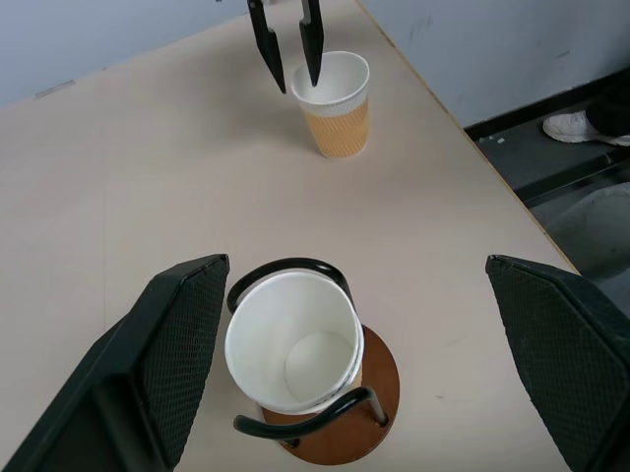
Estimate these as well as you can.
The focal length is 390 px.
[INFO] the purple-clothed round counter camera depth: not in this picture
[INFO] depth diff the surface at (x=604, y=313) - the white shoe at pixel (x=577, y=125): -1.008 meters
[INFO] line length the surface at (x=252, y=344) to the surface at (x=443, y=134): 0.277 meters
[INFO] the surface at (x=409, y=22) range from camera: 0.814 meters
